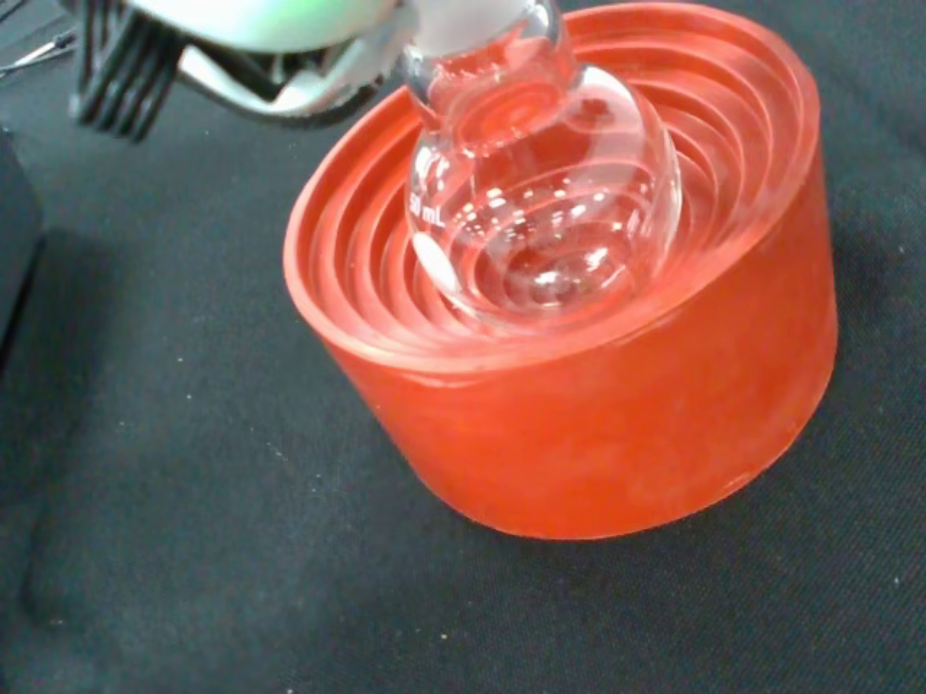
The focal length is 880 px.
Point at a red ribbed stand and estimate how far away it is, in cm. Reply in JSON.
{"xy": [615, 425], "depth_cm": 13.4}
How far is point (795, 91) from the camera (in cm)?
14.1
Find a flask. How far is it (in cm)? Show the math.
Location: (544, 187)
Edges: (412, 166), (677, 161)
Apparent span = √((677 - 412)² + (166 - 161)²) = 265 px
True span ≈ 4.4 cm
Depth = focal length · true span / apparent span = 880 · 4.4 / 265 = 14.6 cm
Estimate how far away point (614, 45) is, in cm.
17.3
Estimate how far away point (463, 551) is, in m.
0.167
